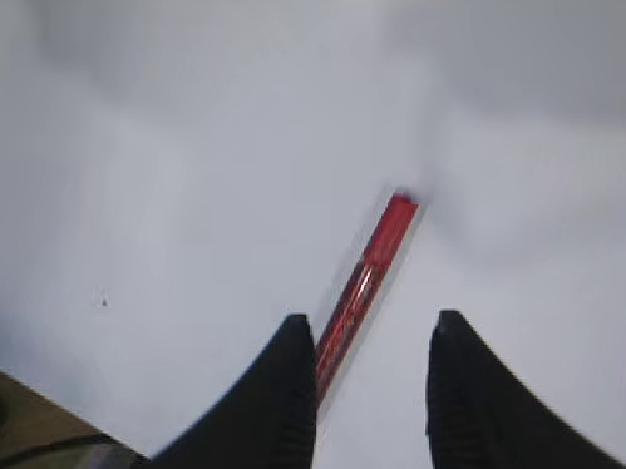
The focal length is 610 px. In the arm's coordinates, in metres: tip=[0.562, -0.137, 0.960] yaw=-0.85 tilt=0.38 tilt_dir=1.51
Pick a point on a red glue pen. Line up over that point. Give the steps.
Red glue pen: at (371, 275)
Where the gripper would land: (461, 199)
Error right in the image ~ -0.039 m
Error up in the image ~ -0.035 m
Image right, in the arm's axes = (cos(yaw), sin(yaw)) = (cos(-0.85), sin(-0.85)) = (0.660, -0.751)
Image up, in the arm's axes = (-sin(yaw), cos(yaw)) = (0.751, 0.660)
Move = error right * image right + error up * image up = -0.039 * (0.660, -0.751) + (-0.035) * (0.751, 0.660) = (-0.052, 0.006) m
New position = tip + move = (0.562, -0.137) + (-0.052, 0.006) = (0.510, -0.131) m
Length of the move = sqrt((-0.052)**2 + 0.006**2) = 0.052 m
Lined up before the move (within 0.02 m)? 0.052 >= 0.02, so no
